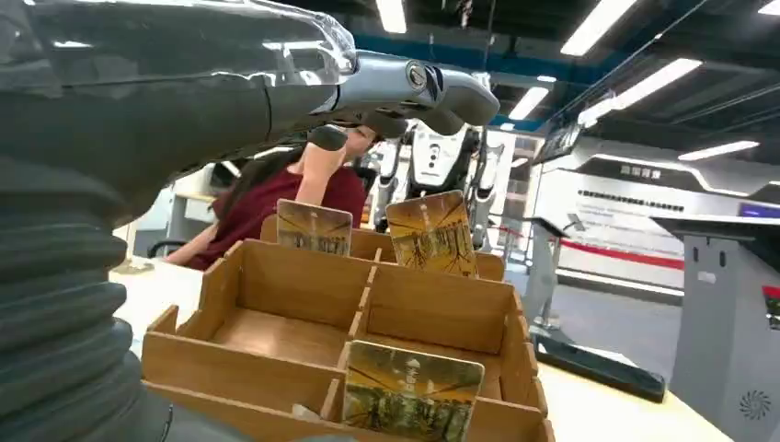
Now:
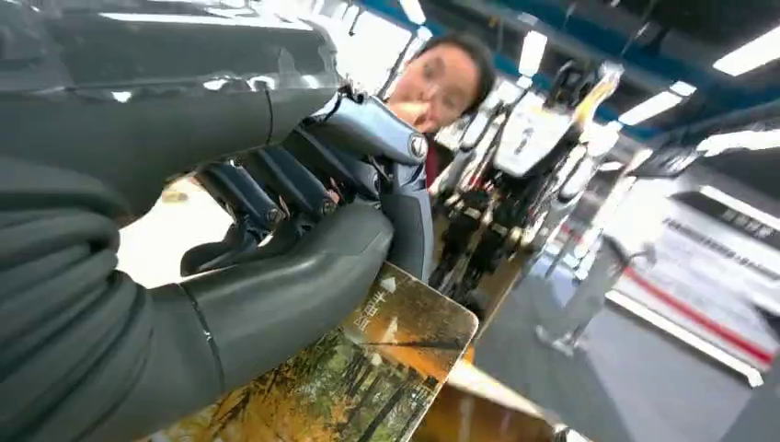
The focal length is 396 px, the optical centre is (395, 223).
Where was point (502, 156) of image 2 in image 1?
[420, 174]
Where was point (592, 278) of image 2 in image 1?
[538, 258]
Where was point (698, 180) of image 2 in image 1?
[590, 151]
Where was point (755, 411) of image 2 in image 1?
[689, 299]
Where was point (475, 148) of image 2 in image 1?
[394, 176]
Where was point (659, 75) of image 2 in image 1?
[524, 75]
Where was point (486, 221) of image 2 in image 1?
hidden
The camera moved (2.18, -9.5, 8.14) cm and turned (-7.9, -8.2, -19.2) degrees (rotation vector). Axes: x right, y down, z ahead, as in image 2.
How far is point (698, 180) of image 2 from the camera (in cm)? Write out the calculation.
Same point in image 1: (590, 151)
Lens distortion: small
Without the rotation = (590, 151) rotated by (7.9, 8.2, 19.2) degrees = (696, 172)
Parallax in y = 172 - 180 = -8 px, too small to triangulate
Depth ≈ 380.2 cm
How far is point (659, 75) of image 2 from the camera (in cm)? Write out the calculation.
Same point in image 1: (524, 75)
Lens distortion: small
Without the rotation = (524, 75) rotated by (7.9, 8.2, 19.2) degrees = (657, 66)
Parallax in y = 66 - 75 = -9 px, too small to triangulate
Depth ≈ 301.8 cm
